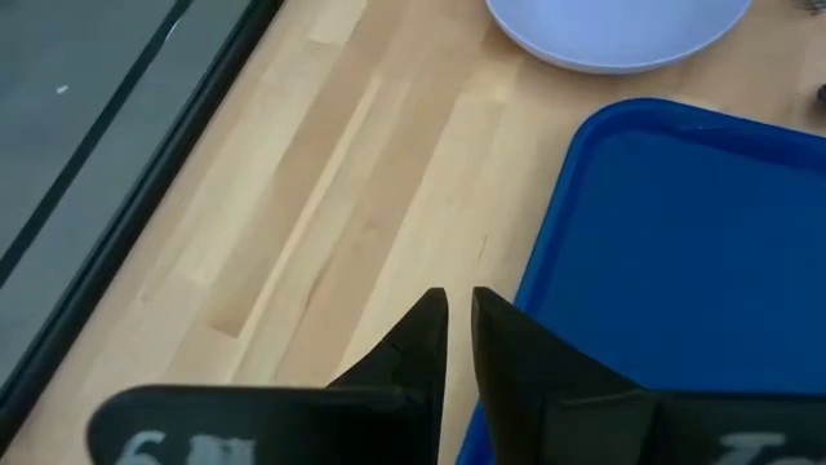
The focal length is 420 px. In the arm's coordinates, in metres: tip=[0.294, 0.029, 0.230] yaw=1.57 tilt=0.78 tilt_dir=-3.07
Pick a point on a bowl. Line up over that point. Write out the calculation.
Bowl: pixel (595, 36)
Spot straight below the gripper: (455, 388)
Gap right in the image ~ 0.160 m
Gap up in the image ~ 0.337 m
Image right, in the arm's axes = (cos(yaw), sin(yaw)) = (cos(1.57), sin(1.57)) = (0.001, 1.000)
Image up, in the arm's axes = (-sin(yaw), cos(yaw)) = (-1.000, 0.001)
Move = gap right * image right + gap up * image up = 0.160 * (0.001, 1.000) + 0.337 * (-1.000, 0.001) = (-0.337, 0.160) m
Goal = tip + move = (0.294, 0.029) + (-0.337, 0.160) = (-0.043, 0.189) m
Distance to move = sqrt((-0.337)**2 + 0.160**2) = 0.373 m
Lined up to begin with (within 0.02 m)? 0.373 >= 0.02, so no
